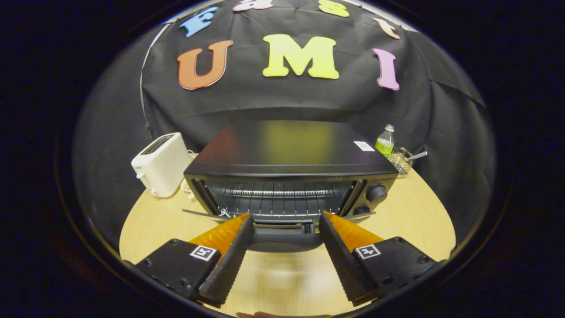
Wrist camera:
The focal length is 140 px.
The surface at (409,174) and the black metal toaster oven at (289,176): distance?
57.3 centimeters.

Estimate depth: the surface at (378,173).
17.9 centimeters.

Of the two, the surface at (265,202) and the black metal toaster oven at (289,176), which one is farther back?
The surface at (265,202).

